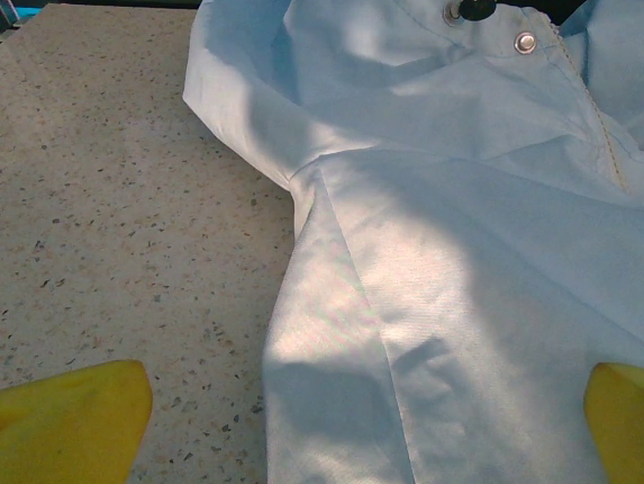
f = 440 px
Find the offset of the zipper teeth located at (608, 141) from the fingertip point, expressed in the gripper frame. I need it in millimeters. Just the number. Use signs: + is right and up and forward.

108, 18, 125

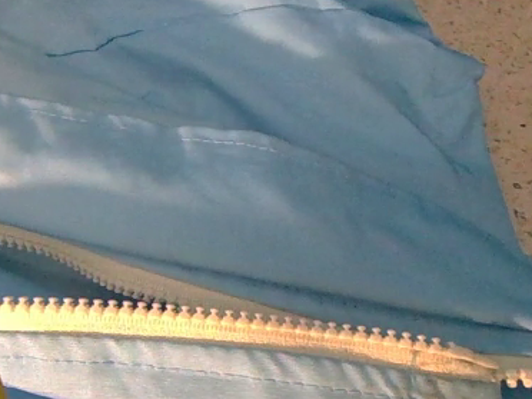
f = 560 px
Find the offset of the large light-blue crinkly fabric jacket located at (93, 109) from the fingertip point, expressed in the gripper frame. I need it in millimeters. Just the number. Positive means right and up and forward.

-62, 14, 109

